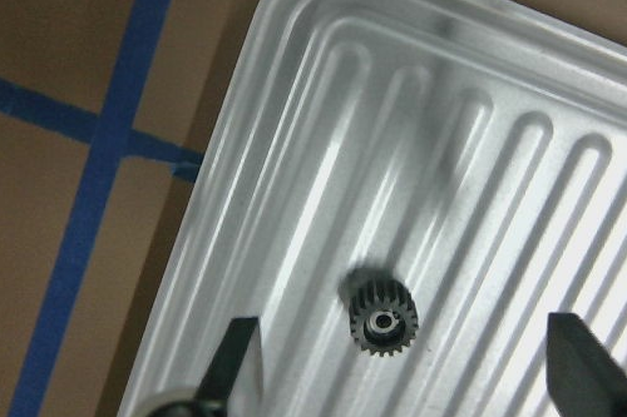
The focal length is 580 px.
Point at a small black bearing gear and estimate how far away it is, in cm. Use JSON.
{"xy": [383, 309], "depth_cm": 17.9}
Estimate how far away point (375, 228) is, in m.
0.18
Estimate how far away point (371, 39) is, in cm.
17.0
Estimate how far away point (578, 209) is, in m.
0.18
